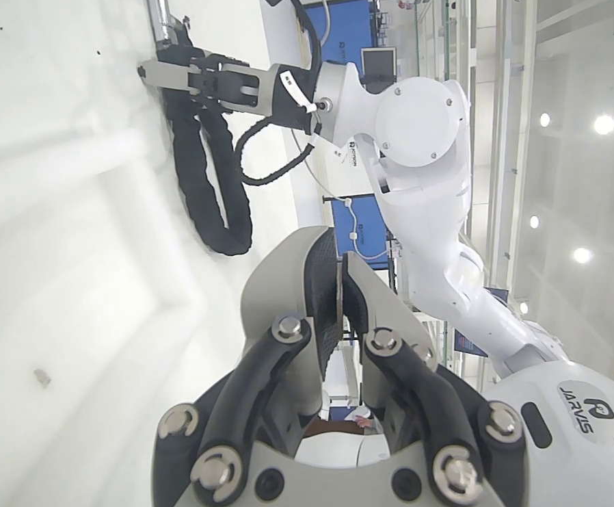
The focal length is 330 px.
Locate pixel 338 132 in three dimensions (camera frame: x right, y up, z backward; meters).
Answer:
(0.030, 0.113, -0.303)

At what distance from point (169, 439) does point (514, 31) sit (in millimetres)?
5512

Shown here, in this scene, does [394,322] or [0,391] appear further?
[0,391]

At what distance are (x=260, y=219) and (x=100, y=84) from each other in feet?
1.158

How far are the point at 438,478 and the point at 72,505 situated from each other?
219mm

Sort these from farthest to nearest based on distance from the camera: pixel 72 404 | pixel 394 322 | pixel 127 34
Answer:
pixel 127 34 > pixel 72 404 > pixel 394 322

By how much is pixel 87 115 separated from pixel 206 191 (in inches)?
5.27

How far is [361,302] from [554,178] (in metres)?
5.453

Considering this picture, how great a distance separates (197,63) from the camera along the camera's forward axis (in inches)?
11.64

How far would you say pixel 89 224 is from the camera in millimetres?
230

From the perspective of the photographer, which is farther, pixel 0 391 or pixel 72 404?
pixel 72 404

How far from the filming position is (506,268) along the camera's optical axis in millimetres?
4907

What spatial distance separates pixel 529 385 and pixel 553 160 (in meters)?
5.053

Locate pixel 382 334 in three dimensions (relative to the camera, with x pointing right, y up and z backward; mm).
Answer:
(21, -22, -88)

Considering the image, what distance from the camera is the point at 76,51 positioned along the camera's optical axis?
0.787 feet

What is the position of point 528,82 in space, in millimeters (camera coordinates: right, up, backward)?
(2889, 2255, -3930)

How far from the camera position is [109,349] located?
231 millimetres

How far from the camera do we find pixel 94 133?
10.01 inches

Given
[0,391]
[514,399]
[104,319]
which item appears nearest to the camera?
[0,391]

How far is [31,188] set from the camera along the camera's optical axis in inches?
6.91

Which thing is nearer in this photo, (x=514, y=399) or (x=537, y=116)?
(x=514, y=399)

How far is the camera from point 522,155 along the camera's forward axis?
4.270m

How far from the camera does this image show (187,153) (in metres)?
0.348
